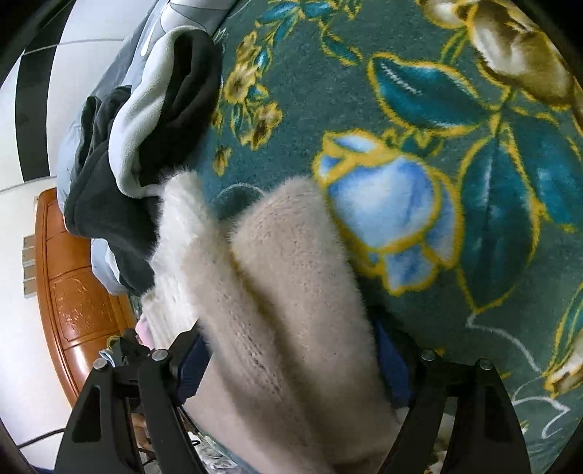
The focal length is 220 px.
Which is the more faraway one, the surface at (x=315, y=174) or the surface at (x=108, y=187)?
the surface at (x=108, y=187)
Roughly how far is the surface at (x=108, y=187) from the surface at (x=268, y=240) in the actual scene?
191 millimeters
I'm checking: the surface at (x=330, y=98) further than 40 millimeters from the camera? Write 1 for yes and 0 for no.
1
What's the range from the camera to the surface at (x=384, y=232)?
95 millimeters
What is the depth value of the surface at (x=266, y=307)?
101 millimeters
